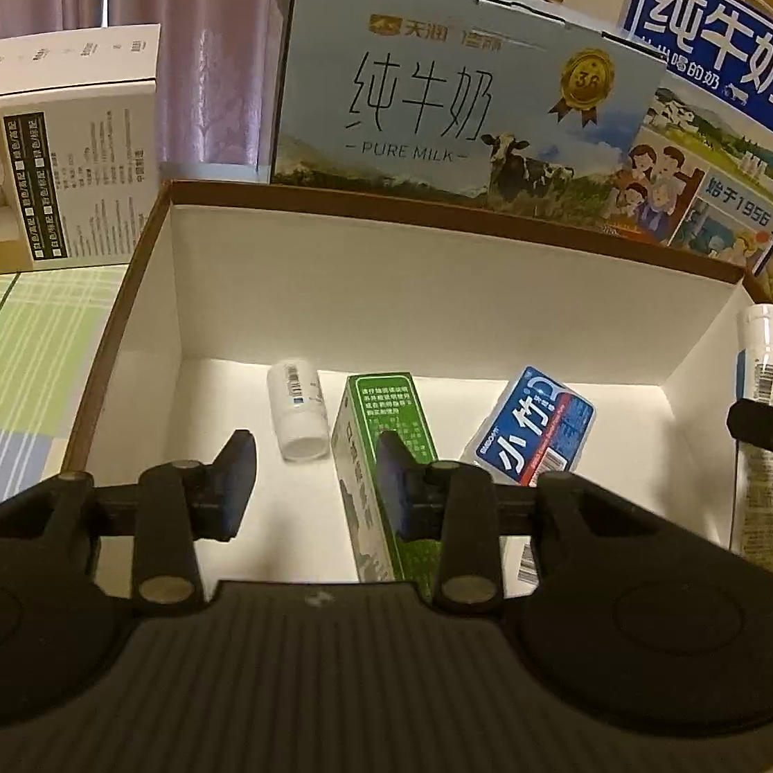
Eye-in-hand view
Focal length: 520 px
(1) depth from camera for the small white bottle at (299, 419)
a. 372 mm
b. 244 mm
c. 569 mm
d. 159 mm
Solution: b
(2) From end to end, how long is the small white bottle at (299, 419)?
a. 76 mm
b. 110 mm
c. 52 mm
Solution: c
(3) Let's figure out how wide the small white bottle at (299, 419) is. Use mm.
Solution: 26 mm
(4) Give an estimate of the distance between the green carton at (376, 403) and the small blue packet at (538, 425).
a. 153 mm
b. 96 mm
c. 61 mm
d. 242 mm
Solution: b
